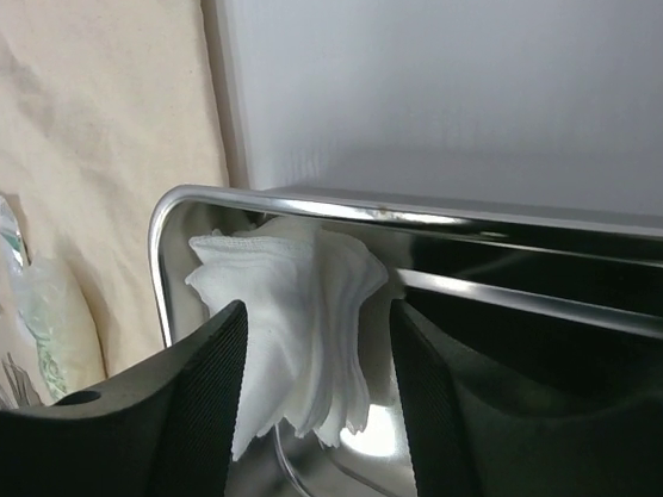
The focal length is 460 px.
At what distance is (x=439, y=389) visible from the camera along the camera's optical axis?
0.092 metres

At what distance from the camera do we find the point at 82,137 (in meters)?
0.247

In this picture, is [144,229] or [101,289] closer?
[144,229]

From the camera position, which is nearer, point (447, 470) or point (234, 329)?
point (447, 470)

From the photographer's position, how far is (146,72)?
199 mm

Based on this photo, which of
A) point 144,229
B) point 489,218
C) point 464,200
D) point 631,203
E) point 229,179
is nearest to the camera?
point 489,218

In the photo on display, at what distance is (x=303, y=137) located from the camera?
160 mm

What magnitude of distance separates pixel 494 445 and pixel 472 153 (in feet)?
0.276

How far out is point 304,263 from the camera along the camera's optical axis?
5.24 inches

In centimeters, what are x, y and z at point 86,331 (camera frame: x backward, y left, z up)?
(-27.9, 15.1, -5.1)

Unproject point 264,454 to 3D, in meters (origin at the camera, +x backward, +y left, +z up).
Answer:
(-0.215, 0.031, -0.096)

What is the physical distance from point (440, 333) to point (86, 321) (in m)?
0.246

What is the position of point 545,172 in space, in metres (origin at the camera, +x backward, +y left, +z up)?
(-0.117, -0.054, 0.019)

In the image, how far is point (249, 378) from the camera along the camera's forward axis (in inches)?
5.52

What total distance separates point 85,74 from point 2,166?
0.507ft

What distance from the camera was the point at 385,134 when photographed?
140 mm

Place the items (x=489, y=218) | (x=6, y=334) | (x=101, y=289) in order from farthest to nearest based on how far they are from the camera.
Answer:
(x=6, y=334), (x=101, y=289), (x=489, y=218)

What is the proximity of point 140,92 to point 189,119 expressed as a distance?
37 millimetres

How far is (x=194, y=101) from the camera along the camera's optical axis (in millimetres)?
184

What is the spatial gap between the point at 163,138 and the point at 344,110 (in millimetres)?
96

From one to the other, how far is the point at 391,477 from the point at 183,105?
0.559ft

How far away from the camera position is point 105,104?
0.739 feet
